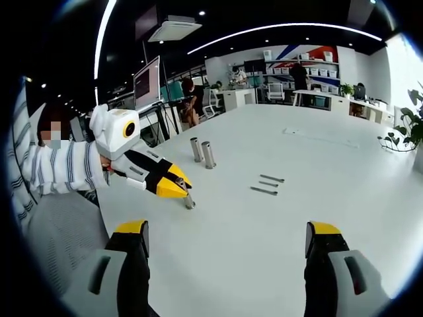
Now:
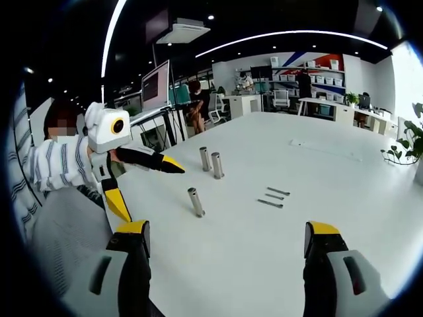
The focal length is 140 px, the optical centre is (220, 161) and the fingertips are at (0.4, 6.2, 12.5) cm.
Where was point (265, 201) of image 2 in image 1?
[258, 189]
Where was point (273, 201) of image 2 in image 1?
[267, 188]
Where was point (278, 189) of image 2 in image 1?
[272, 176]
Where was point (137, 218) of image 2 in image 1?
[129, 213]
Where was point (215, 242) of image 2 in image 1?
[207, 233]
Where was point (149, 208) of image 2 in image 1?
[141, 203]
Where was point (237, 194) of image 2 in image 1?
[229, 183]
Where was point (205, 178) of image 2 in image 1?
[196, 169]
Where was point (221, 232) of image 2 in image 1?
[213, 223]
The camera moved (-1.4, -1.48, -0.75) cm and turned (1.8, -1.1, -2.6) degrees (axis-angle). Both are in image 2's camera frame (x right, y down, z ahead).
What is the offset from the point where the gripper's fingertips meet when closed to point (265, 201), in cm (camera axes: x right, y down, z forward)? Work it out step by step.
In image 1: (258, 189)
Lens distortion: small
With the camera's turn undone = (258, 189) rotated by (-1.8, 1.1, 2.6) degrees = (260, 196)
Disparity in x = 260 − 265 = -5 px, too small to triangulate
Depth ≈ 25.5 cm
Right of the camera ≈ 8.7 cm
Down from the camera ≈ 7.8 cm
From the fingertips = (right, down, depth) − fingertips = (8.7, 7.8, 25.5) − (0.4, 6.2, 12.5) = (8.3, 1.6, 13.0) cm
Is that point where the fingertips would close? no
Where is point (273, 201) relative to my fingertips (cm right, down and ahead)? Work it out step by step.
In image 1: (267, 188)
Lens distortion: small
With the camera's turn undone = (267, 188) rotated by (-1.8, 1.1, 2.6) degrees = (269, 195)
Disparity in y = 195 − 201 = -6 px, too small to triangulate
Depth ≈ 25.3 cm
Right of the camera ≈ 10.5 cm
Down from the camera ≈ 7.7 cm
From the fingertips = (right, down, depth) − fingertips = (10.5, 7.7, 25.3) − (0.4, 6.2, 12.5) = (10.1, 1.5, 12.8) cm
Is that point where the fingertips would close? no
